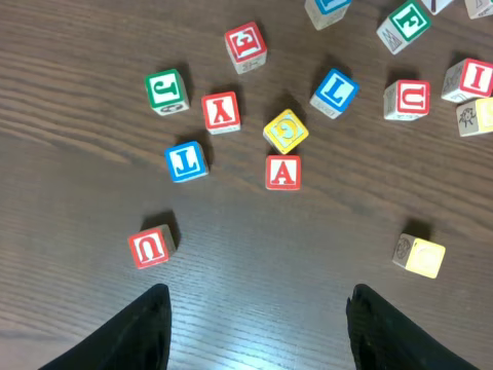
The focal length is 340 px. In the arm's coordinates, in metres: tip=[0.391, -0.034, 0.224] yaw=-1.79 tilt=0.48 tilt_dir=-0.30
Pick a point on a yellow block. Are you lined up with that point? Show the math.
Yellow block: pixel (286, 132)
Going straight down, the gripper lands at: (246, 225)
Gap right in the image ≈ 0.034 m
Gap up in the image ≈ 0.085 m
Image right, in the arm's axes = (cos(yaw), sin(yaw)) = (cos(-1.79), sin(-1.79)) = (-0.217, -0.976)
Image up, in the arm's axes = (-sin(yaw), cos(yaw)) = (0.976, -0.217)
Move = gap right * image right + gap up * image up = 0.034 * (-0.217, -0.976) + 0.085 * (0.976, -0.217) = (0.076, -0.052) m
Goal = tip + move = (0.391, -0.034) + (0.076, -0.052) = (0.467, -0.086) m
Length of the move = sqrt(0.076^2 + (-0.052)^2) = 0.092 m
Lined up (within 0.02 m)? 0.092 >= 0.02, so no
